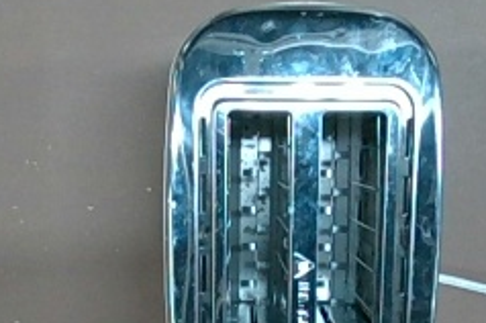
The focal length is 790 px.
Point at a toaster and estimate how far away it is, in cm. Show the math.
Position in the image: (309, 252)
Edges: (166, 224), (438, 224)
Apparent size = 438 - 166 = 272 px
Physical size ≈ 15.1 cm
Depth = focal length · physical size / apparent size = 790 · 15.1 / 272 = 43.9 cm
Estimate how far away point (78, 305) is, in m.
0.63
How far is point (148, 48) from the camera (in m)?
0.60
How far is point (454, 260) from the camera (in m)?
0.62
